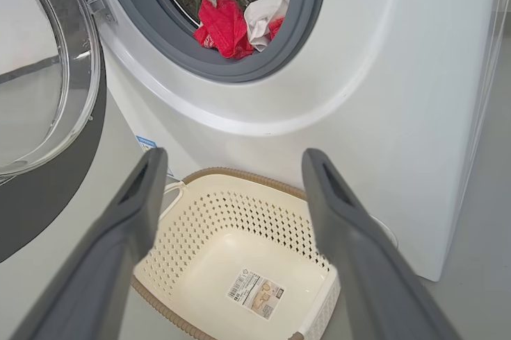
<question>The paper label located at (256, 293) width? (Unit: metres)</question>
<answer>0.052 m.</answer>
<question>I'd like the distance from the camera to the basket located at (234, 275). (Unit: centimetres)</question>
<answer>58.0 cm.</answer>
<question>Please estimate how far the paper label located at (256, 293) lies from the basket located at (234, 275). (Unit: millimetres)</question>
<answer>50 mm.</answer>
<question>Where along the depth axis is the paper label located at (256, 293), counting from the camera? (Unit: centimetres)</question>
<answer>54.5 cm.</answer>
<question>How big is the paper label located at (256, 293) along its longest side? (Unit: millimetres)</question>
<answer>79 mm.</answer>
